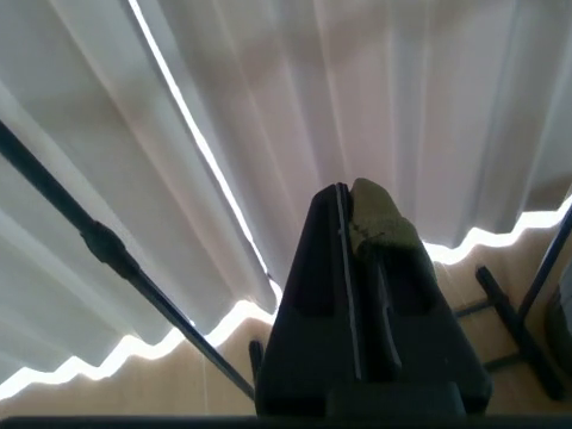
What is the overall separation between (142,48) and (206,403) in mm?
956

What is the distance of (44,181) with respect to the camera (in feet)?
1.270

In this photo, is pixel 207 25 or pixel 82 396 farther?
pixel 82 396

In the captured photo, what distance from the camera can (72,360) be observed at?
1268mm

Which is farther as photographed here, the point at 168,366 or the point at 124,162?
the point at 168,366

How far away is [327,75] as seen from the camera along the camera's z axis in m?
0.718

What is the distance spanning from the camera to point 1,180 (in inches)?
29.18

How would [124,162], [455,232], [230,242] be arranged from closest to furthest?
[124,162]
[230,242]
[455,232]

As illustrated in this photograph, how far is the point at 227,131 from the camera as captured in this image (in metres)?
0.745

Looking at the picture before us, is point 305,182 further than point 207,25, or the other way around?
point 305,182

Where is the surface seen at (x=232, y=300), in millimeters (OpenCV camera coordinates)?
(-161, 266, 1224)

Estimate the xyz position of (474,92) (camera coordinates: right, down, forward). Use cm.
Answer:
(40.1, -26.0, 79.1)

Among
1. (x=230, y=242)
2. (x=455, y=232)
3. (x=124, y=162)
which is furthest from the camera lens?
(x=455, y=232)

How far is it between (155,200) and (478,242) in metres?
0.977

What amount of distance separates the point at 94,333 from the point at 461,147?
1151mm

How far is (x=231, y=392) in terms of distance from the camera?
44.81 inches

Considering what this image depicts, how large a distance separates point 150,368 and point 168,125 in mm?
859

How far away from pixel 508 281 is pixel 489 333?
0.182m

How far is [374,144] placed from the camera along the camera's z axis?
2.763 ft

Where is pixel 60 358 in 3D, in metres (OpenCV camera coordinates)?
(-0.685, 0.439, 1.245)

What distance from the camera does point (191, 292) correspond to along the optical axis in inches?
43.29

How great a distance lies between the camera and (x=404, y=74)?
727mm

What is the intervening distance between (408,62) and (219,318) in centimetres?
91.5
